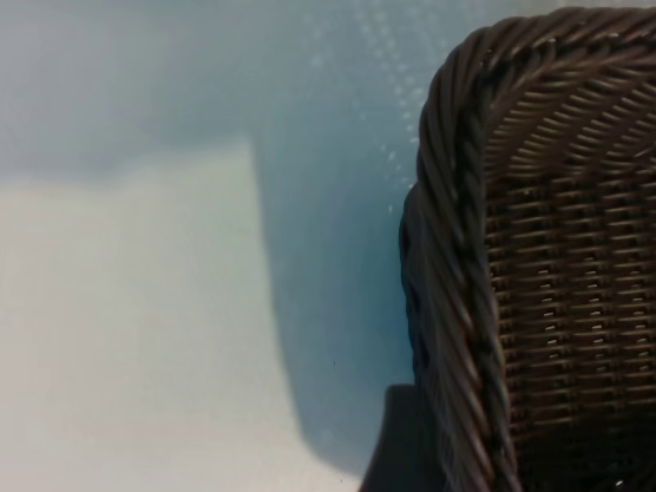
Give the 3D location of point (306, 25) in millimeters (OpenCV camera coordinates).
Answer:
(-8, -79, 215)

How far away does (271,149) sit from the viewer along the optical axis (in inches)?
8.51

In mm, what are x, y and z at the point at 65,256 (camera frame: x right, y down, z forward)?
(-90, 4, 211)

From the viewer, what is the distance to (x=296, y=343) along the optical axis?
0.223 meters

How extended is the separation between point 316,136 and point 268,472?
123 mm

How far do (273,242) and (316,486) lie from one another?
0.091 metres

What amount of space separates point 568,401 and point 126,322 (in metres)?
0.159

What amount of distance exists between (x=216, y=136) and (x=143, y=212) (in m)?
0.037

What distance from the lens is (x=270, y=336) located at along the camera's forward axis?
0.221 m

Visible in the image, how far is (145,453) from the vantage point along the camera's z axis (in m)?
0.218

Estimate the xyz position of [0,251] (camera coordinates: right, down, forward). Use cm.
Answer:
(-11.0, 0.2, 20.8)

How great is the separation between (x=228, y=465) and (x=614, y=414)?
14.0cm

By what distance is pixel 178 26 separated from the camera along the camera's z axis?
0.209 metres

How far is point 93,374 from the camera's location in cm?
21.5

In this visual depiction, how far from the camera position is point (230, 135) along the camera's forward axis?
214 mm

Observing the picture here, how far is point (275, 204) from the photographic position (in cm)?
21.8

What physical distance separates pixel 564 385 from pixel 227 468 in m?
0.125

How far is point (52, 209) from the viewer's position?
0.209 metres
